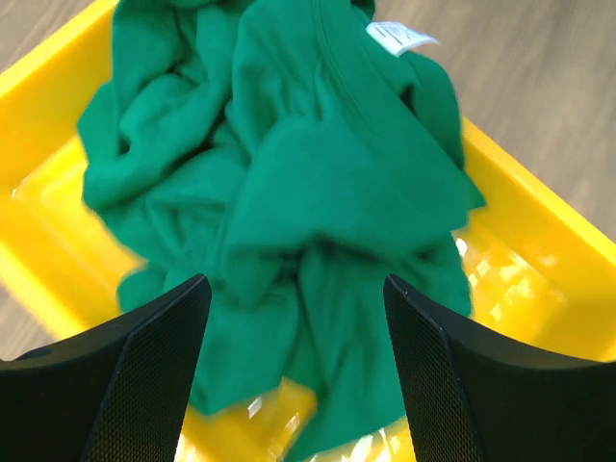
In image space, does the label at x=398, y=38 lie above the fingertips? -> Yes.
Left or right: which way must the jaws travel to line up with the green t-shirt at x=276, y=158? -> Left, no doubt.
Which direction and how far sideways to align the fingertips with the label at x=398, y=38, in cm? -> It comes to 5.6 cm right.
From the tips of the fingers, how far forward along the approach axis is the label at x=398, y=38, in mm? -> Roughly 136 mm.
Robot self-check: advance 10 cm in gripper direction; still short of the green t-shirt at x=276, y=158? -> no
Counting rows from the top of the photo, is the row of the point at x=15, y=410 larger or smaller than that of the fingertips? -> The row number is larger for the point at x=15, y=410.
